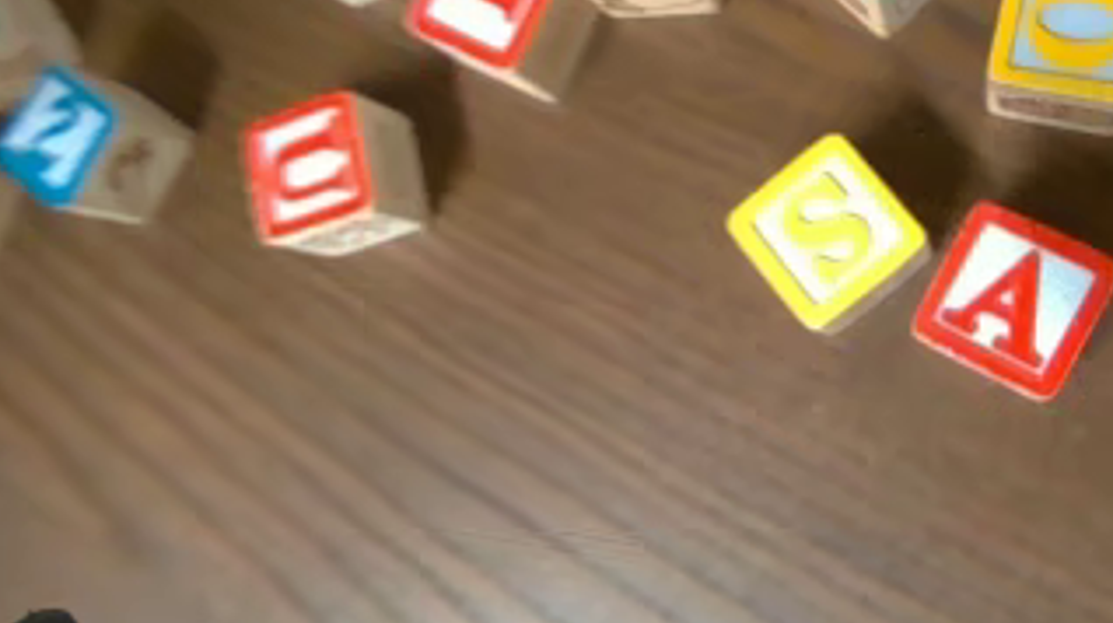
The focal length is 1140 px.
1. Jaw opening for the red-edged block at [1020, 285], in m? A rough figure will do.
0.03m
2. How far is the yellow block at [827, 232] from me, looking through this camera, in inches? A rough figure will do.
9in
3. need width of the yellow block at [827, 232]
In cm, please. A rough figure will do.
3cm
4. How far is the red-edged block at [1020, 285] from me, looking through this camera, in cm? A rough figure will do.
22cm
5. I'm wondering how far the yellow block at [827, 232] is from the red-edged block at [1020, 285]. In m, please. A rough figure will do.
0.04m
